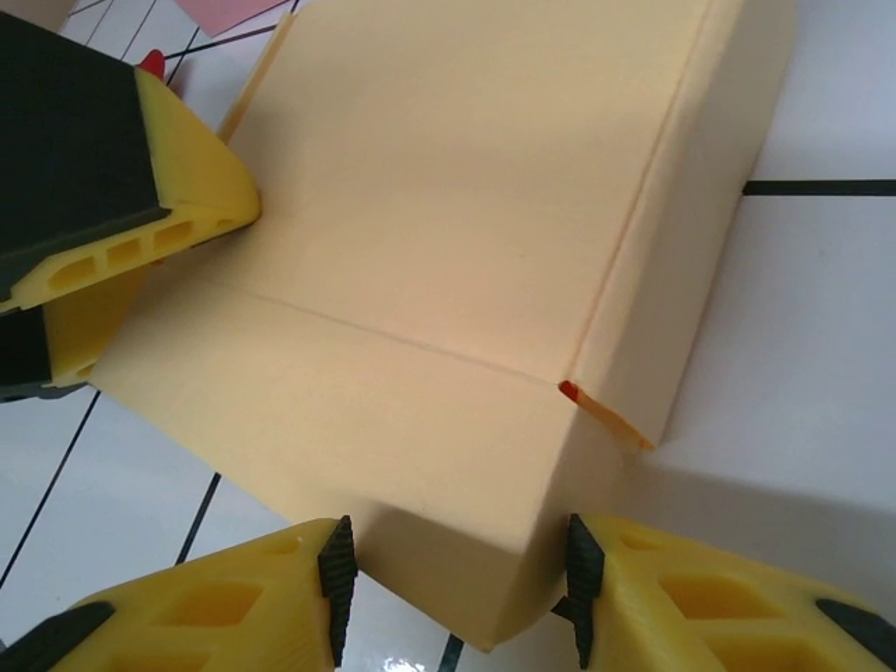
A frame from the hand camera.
**Which way, up or down in its own camera frame, should the end effector shift to point directly at the paper box seen at 501,181?**
up

**At what distance from the camera does the paper box seen at 501,181 appear? [cm]**
10.8cm

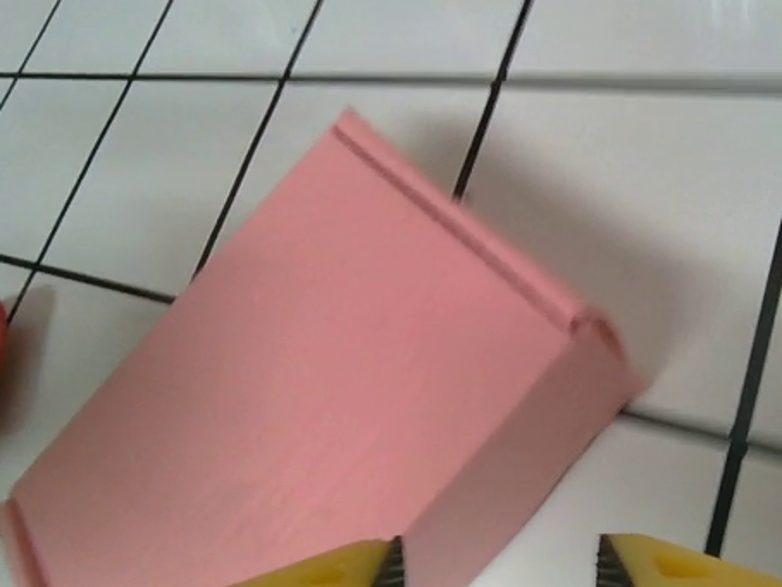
**At what distance from the camera does the pink paper box seen at 369,370 appear? [cm]**
15.9cm

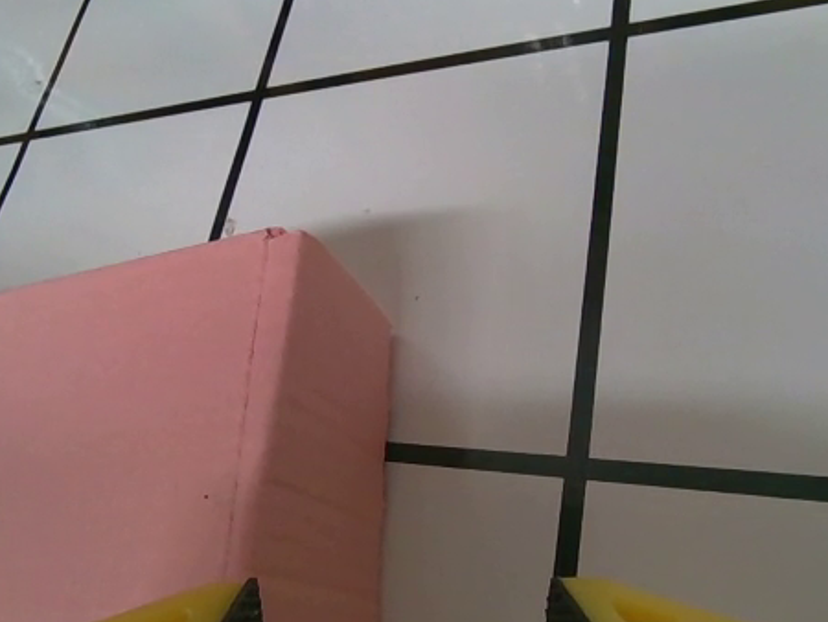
**At what distance from the camera does the pink paper box seen at 43,459 appear? [cm]**
12.6cm

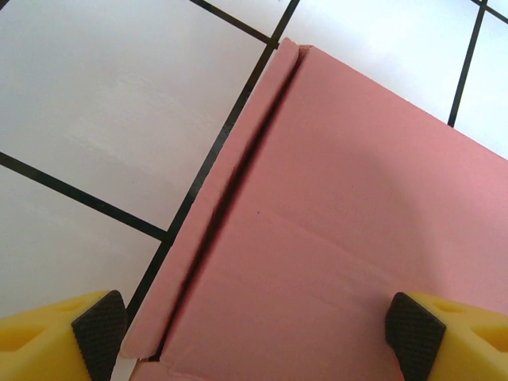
**At what distance from the camera does the pink paper box seen at 341,200 appear? [cm]**
9.9cm

